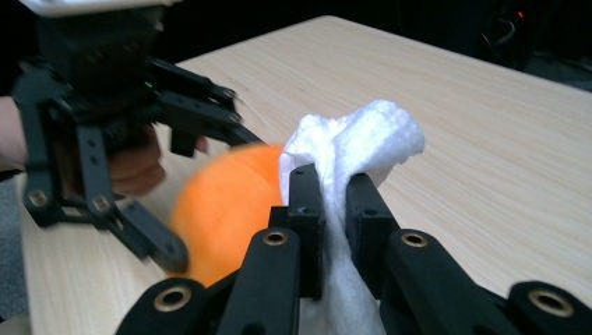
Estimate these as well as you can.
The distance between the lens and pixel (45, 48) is 142mm.
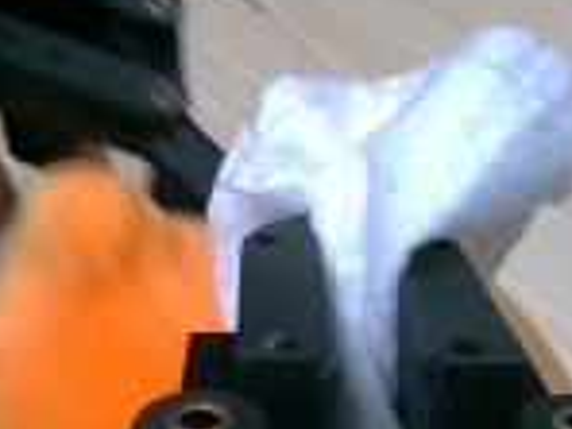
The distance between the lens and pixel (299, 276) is 86mm.
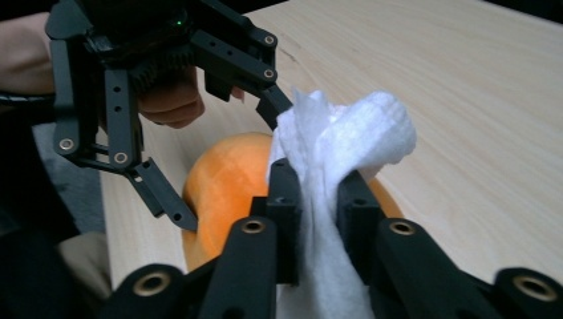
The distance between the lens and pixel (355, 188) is 80mm.
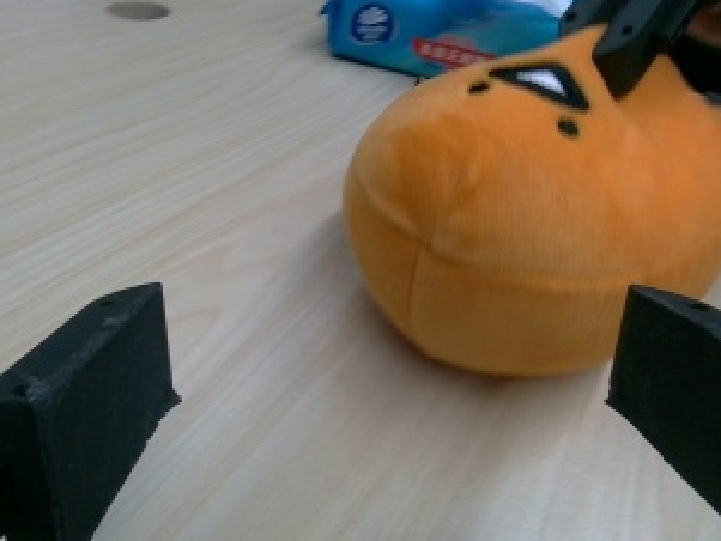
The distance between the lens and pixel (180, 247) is 219mm.
